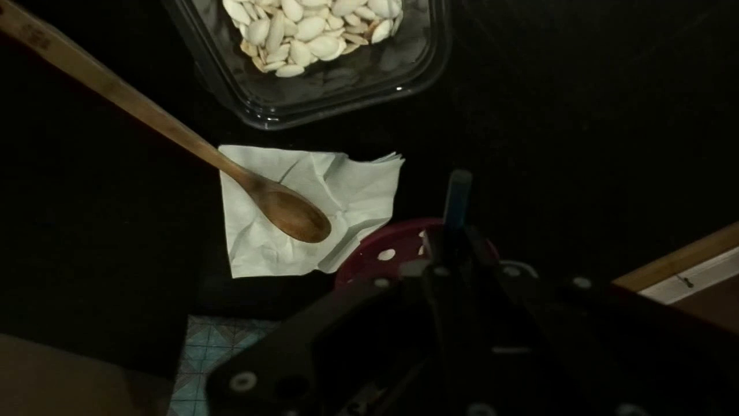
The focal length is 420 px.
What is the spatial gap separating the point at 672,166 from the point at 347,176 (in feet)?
1.071

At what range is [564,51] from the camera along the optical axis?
0.323m

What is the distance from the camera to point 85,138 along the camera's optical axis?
0.326m

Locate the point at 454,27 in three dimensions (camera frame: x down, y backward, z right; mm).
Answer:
(-129, -299, 58)

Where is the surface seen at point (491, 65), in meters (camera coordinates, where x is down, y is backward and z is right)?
(-0.110, -0.322, 0.091)

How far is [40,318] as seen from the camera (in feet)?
1.551

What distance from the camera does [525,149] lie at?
383mm

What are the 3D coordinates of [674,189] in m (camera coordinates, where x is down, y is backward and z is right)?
(-0.021, -0.447, 0.318)

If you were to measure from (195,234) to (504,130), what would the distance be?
30.3 centimetres

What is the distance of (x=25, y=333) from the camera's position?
1.615 feet

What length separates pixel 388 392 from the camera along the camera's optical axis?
8.7cm

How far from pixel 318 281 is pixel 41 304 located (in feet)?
0.968

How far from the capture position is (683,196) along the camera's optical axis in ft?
1.498

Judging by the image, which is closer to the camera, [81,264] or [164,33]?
[164,33]

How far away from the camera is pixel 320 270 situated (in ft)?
1.512

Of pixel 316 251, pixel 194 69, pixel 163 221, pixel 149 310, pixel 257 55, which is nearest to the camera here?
pixel 257 55

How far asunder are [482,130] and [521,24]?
0.291 ft

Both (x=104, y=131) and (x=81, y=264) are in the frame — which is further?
(x=81, y=264)

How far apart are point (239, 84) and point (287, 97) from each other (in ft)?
0.101

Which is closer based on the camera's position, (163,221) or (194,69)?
(194,69)

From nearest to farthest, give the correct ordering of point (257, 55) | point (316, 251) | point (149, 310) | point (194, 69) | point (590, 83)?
point (257, 55), point (194, 69), point (590, 83), point (316, 251), point (149, 310)

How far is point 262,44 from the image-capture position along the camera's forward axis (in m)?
0.257

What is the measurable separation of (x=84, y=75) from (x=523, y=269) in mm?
307
